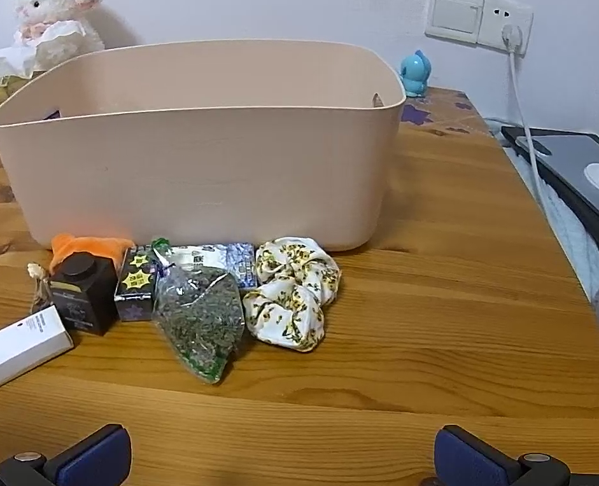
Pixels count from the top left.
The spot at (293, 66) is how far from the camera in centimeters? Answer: The spot at (293, 66) has a depth from the camera of 44.8 cm.
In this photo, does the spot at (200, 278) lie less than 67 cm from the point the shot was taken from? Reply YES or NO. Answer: YES
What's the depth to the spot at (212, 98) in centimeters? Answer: The spot at (212, 98) appears at a camera distance of 46.3 cm.
